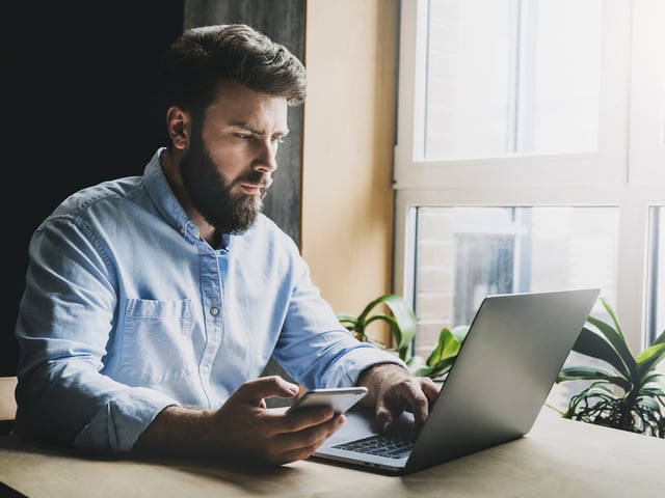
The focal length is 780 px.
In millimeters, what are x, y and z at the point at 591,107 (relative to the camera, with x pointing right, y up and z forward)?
(749, 410, 2252)

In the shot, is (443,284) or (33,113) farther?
(443,284)

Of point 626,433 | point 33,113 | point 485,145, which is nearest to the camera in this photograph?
point 626,433

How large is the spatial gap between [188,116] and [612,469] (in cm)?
110

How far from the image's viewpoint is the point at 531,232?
2.42m

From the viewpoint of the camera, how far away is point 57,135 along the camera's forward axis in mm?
2238

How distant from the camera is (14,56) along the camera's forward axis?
2145 millimetres

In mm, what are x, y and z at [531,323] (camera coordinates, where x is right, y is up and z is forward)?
(298, -111, 1167)

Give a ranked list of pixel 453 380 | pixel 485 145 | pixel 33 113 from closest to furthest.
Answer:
pixel 453 380 → pixel 33 113 → pixel 485 145

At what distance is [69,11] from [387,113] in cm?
112

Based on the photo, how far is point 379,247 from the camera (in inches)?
110

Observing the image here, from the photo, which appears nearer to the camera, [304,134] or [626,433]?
[626,433]

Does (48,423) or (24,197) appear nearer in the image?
(48,423)

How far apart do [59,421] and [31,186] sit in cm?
119

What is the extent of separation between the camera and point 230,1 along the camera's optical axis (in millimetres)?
2404

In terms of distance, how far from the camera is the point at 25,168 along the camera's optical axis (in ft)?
7.21

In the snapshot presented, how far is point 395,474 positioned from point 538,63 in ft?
5.57

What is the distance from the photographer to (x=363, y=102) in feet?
8.95

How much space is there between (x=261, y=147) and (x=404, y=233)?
1.22m

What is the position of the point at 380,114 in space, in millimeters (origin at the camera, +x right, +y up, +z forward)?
(172, 480, 2783)

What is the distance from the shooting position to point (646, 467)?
121cm

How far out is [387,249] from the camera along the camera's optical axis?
2816 mm

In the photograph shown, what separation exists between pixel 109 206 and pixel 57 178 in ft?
2.63
